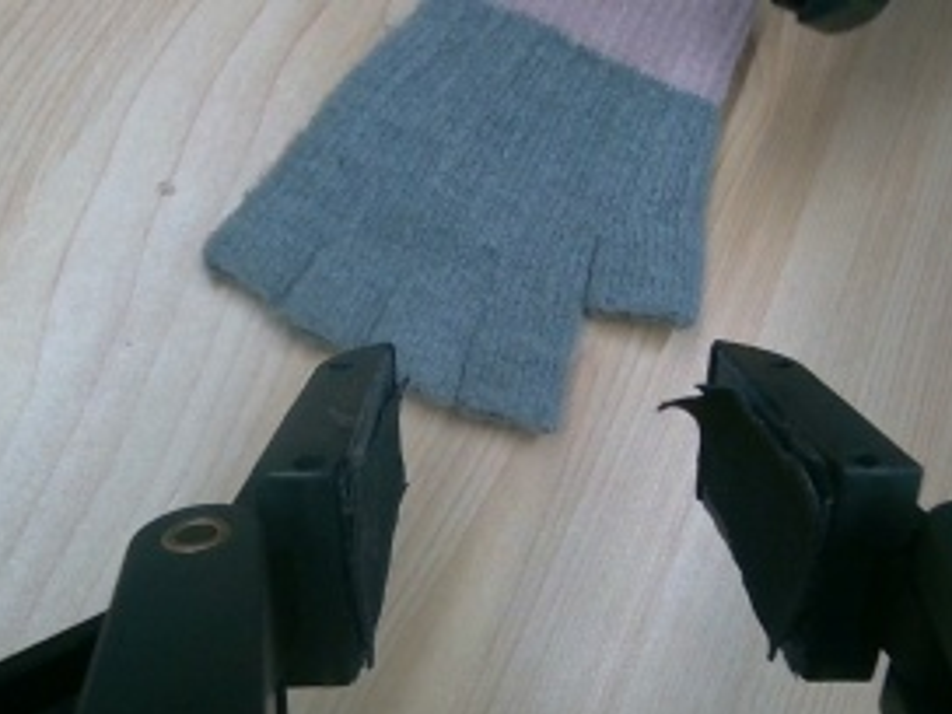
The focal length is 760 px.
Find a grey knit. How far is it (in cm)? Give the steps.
Pixel: (474, 208)
Opposite edges: (321, 115), (693, 318)
Span in pixels = √((693 − 321)² + (318 − 115)²) = 424 px
Real span ≈ 11.0 cm
Depth = focal length × real span ÷ span in pixels = 760 × 11.0 ÷ 424 = 19.7 cm
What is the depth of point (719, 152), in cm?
21.5
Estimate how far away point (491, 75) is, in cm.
20.7
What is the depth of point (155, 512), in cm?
16.6
